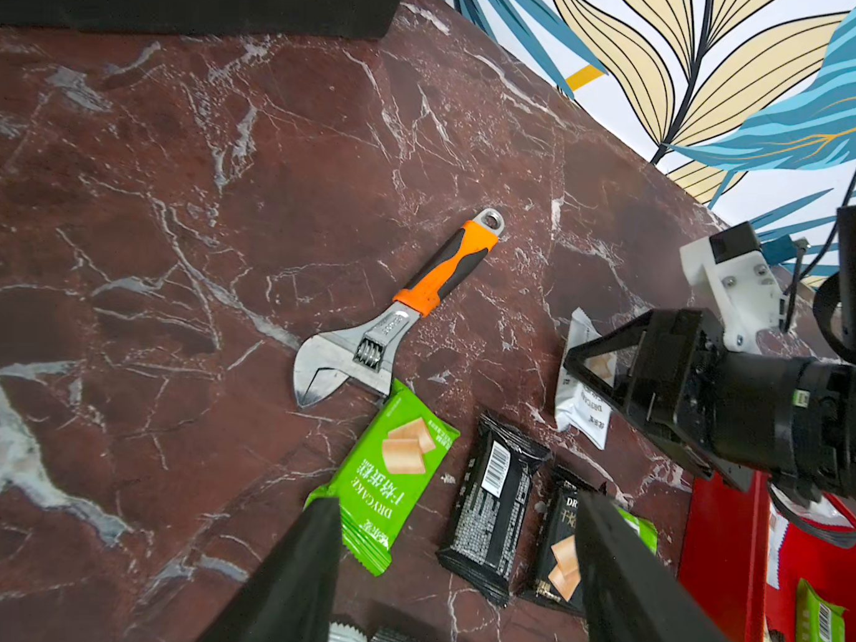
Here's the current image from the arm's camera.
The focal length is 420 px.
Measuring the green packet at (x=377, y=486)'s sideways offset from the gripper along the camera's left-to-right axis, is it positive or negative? negative
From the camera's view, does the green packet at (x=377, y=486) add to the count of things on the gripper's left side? yes
